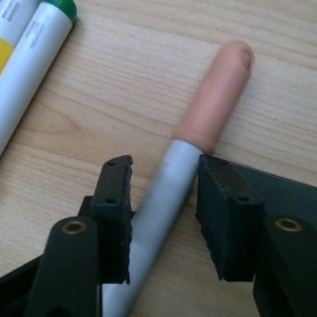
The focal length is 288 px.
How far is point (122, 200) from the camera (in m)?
0.070
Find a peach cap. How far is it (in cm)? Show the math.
Location: (216, 99)
Edges: (193, 143), (243, 42)
Size in the image = sqrt((243 - 193)^2 + (143 - 42)^2) = 113 px
True size ≈ 4.7 cm
Depth = focal length * true size / size in the image = 288 * 4.7 / 113 = 12.0 cm
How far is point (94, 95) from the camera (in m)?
0.126
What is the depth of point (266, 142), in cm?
11.9
